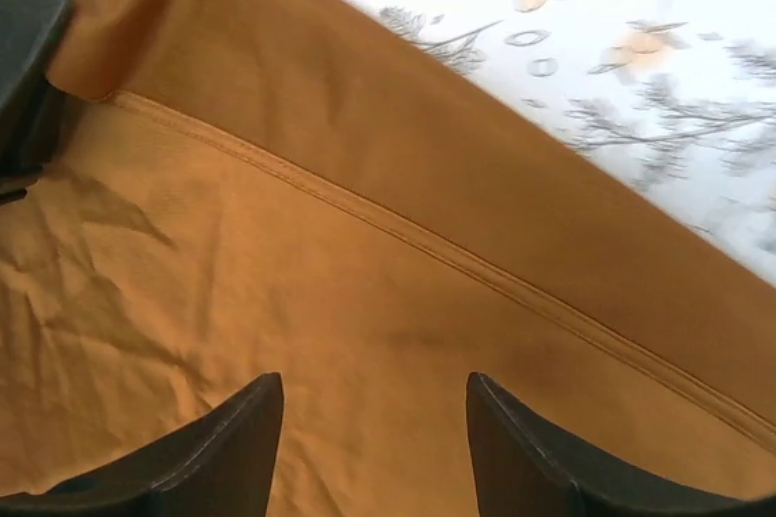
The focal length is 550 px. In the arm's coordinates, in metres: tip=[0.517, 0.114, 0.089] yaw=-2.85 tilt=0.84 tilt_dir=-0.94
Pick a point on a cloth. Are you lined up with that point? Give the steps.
Cloth: pixel (284, 192)
Going straight down, the gripper lands at: (436, 350)
Offset right in the picture ≈ -0.066 m
Offset up in the picture ≈ 0.064 m
Picture right, in the arm's axes = (cos(yaw), sin(yaw)) = (cos(-2.85), sin(-2.85)) = (-0.958, -0.287)
Picture up, in the arm's axes = (-sin(yaw), cos(yaw)) = (0.287, -0.958)
Move = offset right × picture right + offset up × picture up = -0.066 × (-0.958, -0.287) + 0.064 × (0.287, -0.958) = (0.082, -0.042) m
Target = tip + move = (0.517, 0.114) + (0.082, -0.042) = (0.599, 0.072) m
Length of the move = √(0.082² + (-0.042)²) = 0.092 m
Lined up (within 0.02 m)? 0.092 ≥ 0.02, so no
